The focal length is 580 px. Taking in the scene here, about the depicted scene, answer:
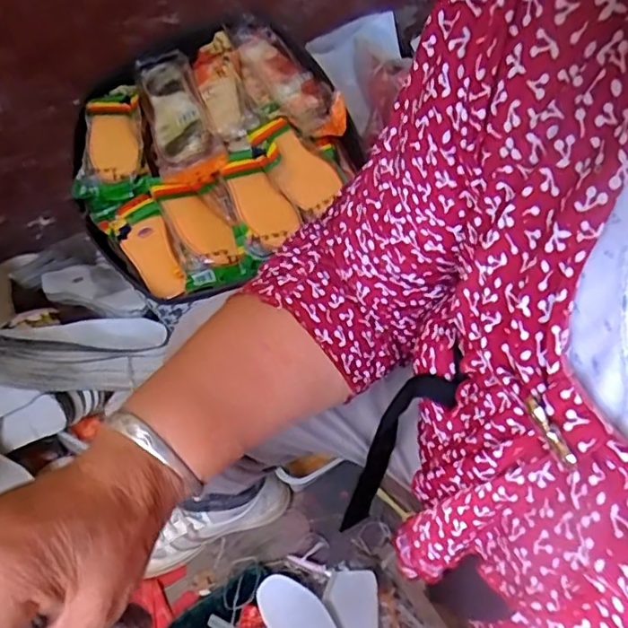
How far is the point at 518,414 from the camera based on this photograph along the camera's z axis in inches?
9.96

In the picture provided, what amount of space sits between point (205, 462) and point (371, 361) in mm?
125

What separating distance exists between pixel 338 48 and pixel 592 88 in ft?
3.432

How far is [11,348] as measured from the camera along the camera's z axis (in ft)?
2.479

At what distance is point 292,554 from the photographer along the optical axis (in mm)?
774

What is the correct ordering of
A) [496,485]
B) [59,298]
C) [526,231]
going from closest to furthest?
[526,231] → [496,485] → [59,298]

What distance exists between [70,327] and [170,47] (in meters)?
0.442

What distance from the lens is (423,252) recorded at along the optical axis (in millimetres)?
308

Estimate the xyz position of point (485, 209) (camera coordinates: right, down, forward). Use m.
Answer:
(0.075, -0.046, 0.256)

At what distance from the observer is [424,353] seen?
0.347 meters

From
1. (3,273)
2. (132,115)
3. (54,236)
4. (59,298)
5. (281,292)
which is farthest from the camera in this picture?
(54,236)

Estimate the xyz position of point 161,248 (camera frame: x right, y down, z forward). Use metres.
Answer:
(-0.186, -0.080, 0.710)

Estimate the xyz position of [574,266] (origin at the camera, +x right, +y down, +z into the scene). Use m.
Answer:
(0.093, -0.017, 0.208)

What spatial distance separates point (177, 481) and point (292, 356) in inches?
3.70

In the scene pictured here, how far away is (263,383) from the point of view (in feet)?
1.068

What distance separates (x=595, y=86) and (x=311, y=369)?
0.691 feet

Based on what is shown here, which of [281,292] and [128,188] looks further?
[128,188]

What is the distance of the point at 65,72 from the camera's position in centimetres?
92.2

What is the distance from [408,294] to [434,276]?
0.025 meters

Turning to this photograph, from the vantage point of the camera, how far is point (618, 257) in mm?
203

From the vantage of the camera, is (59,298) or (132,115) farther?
(59,298)

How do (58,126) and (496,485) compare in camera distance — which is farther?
(58,126)

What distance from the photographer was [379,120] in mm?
1038
